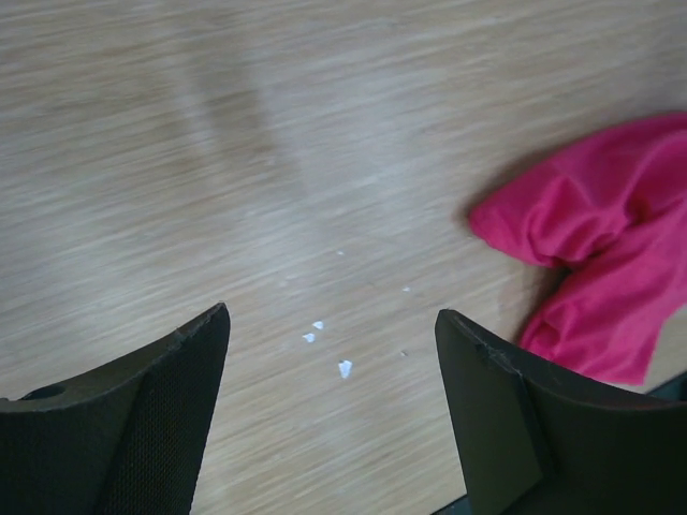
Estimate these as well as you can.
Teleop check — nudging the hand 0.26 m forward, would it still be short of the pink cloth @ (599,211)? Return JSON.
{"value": false}
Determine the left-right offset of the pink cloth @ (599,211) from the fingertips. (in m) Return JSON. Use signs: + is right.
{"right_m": 0.16}
